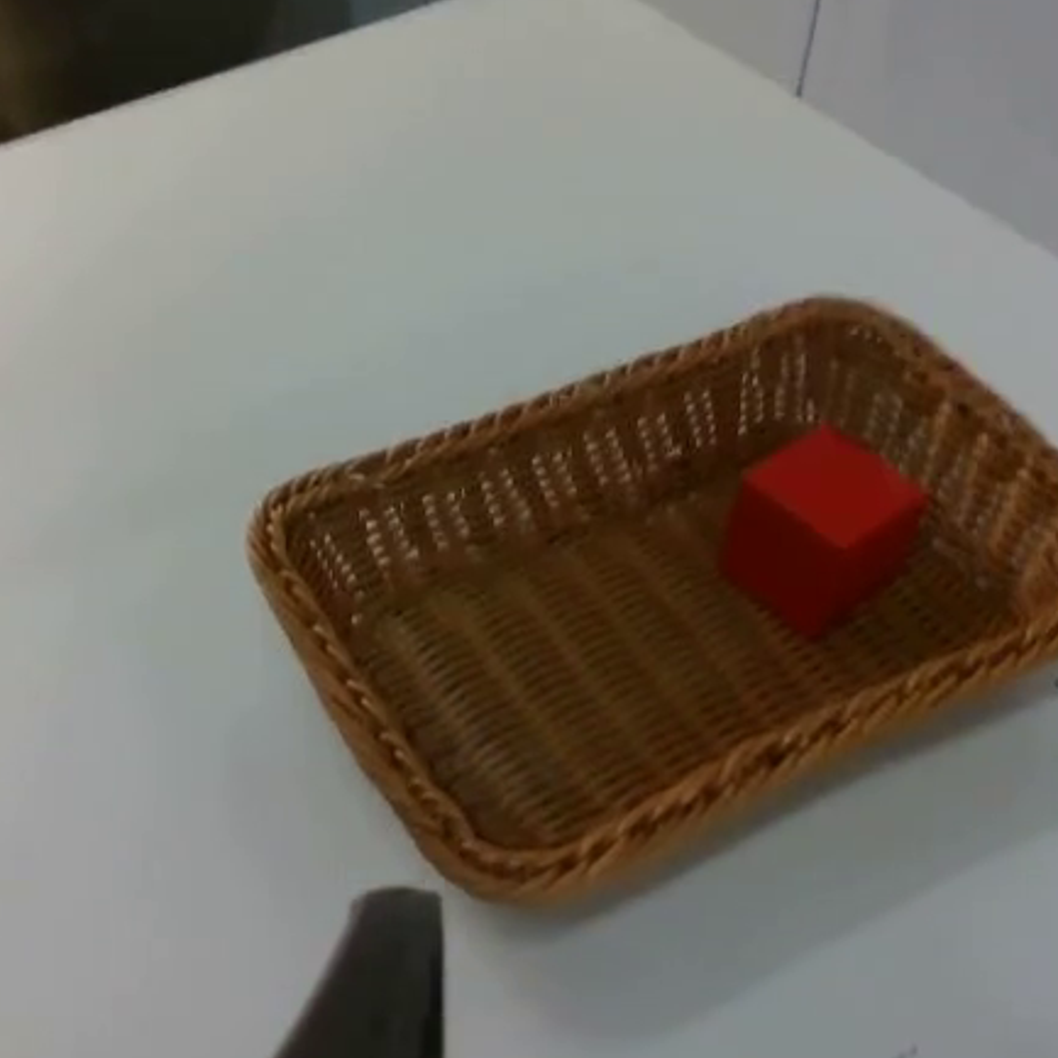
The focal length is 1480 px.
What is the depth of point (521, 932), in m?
0.50
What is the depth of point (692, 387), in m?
0.61
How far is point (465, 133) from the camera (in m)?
0.84
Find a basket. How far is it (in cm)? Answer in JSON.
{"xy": [350, 692], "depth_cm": 49.2}
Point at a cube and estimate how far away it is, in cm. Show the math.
Position in the image: (824, 526)
Opposite edges: (762, 603), (874, 452)
Size in the image = √((874 − 762)² + (603 − 452)²) = 188 px
True size ≈ 7.0 cm
Distance = focal length × true size ÷ size in the image = 1480 × 7.0 ÷ 188 = 55.1 cm
